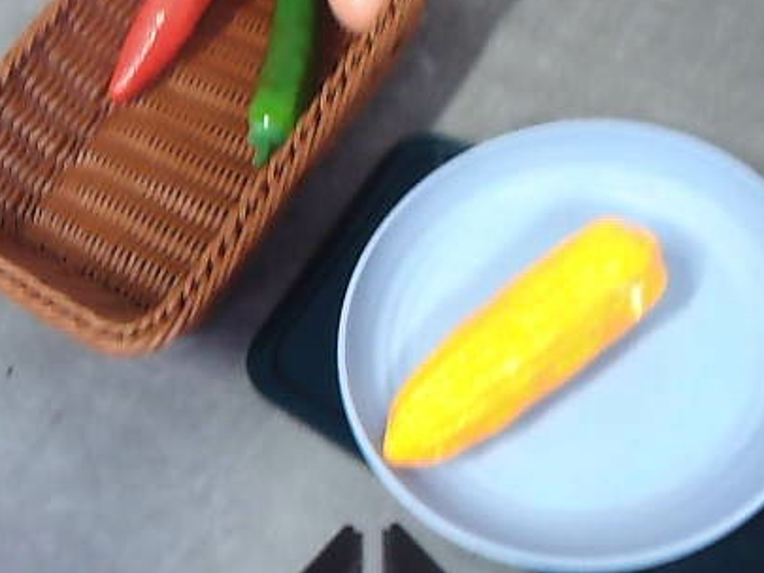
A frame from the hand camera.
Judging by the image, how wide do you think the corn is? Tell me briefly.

About 4.5cm, judging by the image.

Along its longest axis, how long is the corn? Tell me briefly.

Roughly 14.1cm.

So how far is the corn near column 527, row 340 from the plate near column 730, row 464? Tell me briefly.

Somewhere around 9.3cm.

